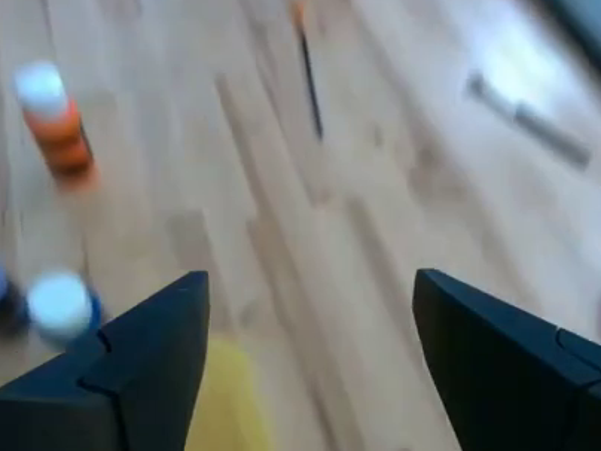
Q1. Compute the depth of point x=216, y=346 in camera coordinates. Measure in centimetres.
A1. Looks like 33.1 centimetres.

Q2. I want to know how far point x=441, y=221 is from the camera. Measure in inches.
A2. About 16.1 inches from the camera.

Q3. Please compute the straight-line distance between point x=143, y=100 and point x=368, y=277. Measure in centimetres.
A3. roughly 24.2 centimetres

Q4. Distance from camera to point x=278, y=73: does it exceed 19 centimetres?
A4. Yep.

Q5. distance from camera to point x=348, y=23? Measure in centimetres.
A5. Maybe 50.1 centimetres.

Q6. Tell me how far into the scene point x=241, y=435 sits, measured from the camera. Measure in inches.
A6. Maybe 12.1 inches.

